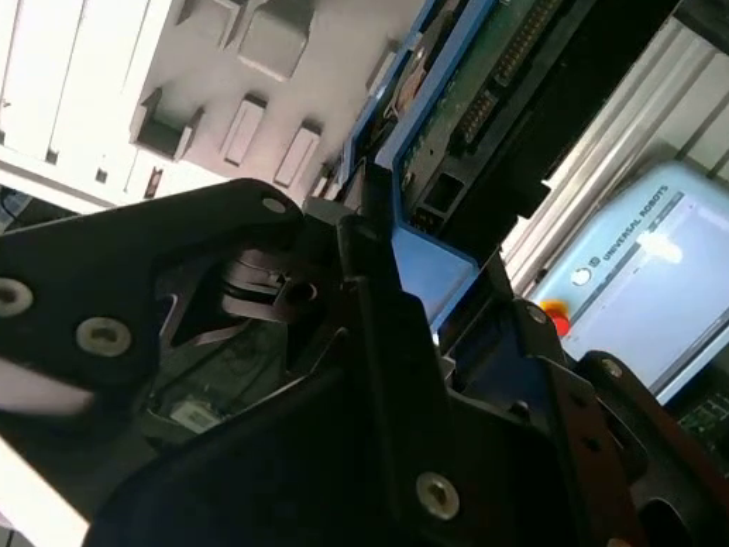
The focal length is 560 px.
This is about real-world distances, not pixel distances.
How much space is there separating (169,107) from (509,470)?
0.414 m

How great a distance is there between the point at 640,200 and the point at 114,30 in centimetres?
43.1

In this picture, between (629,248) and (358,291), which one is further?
(629,248)

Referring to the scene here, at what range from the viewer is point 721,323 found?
21.34 inches

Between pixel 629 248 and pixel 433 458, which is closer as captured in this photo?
pixel 433 458

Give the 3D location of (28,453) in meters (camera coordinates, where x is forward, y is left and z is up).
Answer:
(0.066, 0.039, -0.021)

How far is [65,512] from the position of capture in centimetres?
6.4

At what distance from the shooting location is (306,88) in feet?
1.381

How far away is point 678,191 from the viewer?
17.85 inches

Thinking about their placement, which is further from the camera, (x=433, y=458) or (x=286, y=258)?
(x=286, y=258)

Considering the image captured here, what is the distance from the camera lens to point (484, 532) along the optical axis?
0.237 feet

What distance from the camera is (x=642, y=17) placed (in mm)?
109

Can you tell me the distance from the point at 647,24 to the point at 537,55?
0.073 ft

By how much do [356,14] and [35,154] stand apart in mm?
280

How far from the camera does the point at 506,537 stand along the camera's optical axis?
0.073 metres

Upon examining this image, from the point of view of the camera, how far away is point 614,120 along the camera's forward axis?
1.499ft

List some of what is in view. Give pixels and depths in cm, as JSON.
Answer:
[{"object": "disk", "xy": [501, 75], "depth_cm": 12.2}]

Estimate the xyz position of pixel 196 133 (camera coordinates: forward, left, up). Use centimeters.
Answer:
(43.7, 13.1, 11.0)
